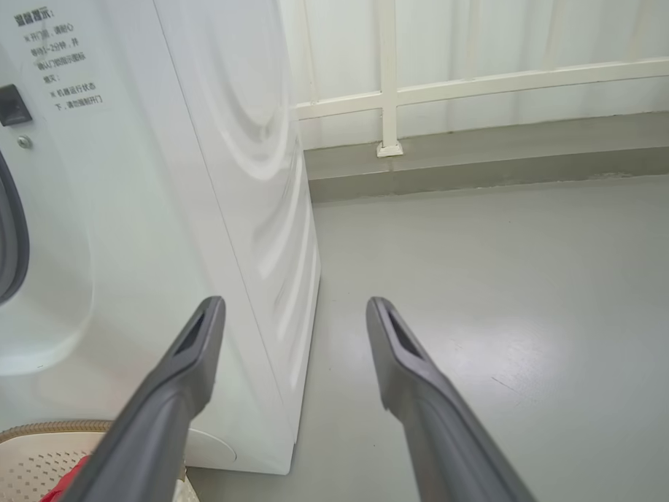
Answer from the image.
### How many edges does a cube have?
Twelve edges

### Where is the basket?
The basket is on the floor in front of the washing machine, at the lower left.

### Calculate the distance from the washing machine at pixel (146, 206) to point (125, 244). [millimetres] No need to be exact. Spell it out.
thirty-eight millimetres

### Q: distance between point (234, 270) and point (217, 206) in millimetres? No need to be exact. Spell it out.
fifty-six millimetres

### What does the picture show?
A gripper's two grey fingers point toward a smooth grey floor, with a white front-loading washing machine and a basket on the left and a white railing on a low ledge behind.

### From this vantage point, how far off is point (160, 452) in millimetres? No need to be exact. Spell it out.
fifty-seven millimetres

